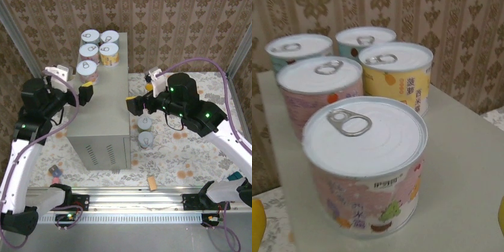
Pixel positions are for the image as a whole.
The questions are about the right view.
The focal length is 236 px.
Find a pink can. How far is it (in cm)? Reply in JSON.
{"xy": [363, 165], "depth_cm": 12.1}
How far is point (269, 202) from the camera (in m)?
0.583
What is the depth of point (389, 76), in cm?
21.5
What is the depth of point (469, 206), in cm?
16.7
